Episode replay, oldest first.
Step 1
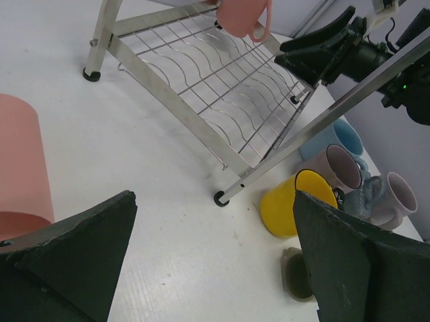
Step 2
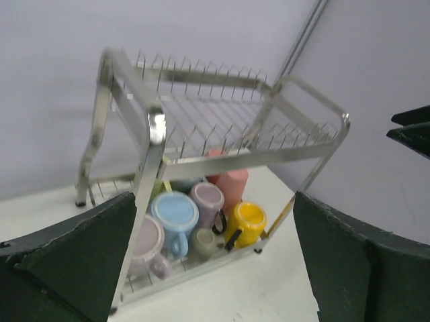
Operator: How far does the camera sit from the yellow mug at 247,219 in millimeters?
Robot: about 598 millimeters
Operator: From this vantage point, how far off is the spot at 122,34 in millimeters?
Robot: about 519 millimeters
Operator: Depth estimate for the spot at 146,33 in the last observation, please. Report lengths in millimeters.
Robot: about 548 millimeters
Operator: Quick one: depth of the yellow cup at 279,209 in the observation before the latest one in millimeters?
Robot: about 384 millimeters
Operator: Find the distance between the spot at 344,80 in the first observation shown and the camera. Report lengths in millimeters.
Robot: about 790 millimeters
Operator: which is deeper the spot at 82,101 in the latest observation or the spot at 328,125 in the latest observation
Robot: the spot at 328,125 in the latest observation
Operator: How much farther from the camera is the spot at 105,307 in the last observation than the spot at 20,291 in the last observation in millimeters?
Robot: about 46 millimeters
